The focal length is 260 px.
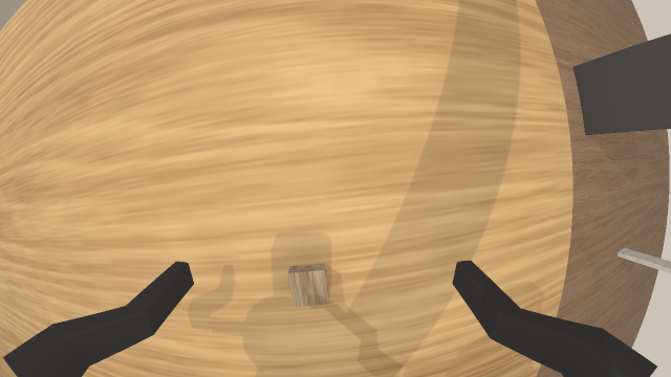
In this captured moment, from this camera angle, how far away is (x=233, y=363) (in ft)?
0.50

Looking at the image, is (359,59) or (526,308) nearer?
(359,59)

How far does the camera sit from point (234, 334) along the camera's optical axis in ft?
0.49

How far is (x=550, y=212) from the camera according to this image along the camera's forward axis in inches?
6.19

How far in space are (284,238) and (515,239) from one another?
0.16 meters

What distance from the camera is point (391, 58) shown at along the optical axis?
0.14 metres

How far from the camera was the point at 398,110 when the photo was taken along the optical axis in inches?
5.70

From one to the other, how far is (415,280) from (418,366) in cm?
8.0

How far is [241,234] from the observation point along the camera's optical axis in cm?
14.5

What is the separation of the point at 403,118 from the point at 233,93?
102 mm

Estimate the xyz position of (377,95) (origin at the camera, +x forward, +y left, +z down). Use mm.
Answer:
(143, -25, -54)

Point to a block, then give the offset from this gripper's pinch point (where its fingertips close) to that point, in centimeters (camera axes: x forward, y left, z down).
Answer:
(308, 285), offset (5.6, 1.0, 2.4)

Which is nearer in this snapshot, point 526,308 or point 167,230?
point 167,230

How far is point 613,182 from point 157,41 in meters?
2.46

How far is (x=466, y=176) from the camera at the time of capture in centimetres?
15.0

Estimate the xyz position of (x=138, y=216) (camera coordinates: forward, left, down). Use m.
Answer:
(0.140, 0.134, 0.019)

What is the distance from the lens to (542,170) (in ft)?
0.51
